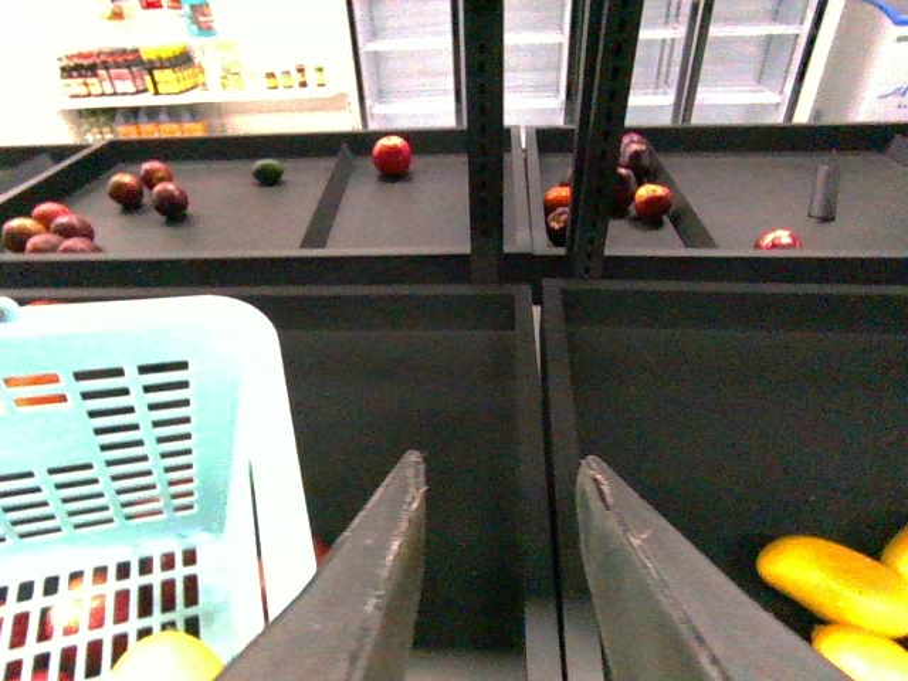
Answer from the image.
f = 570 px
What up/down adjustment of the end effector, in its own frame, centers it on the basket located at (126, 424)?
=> down 151 mm
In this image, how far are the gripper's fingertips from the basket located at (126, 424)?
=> 335 mm
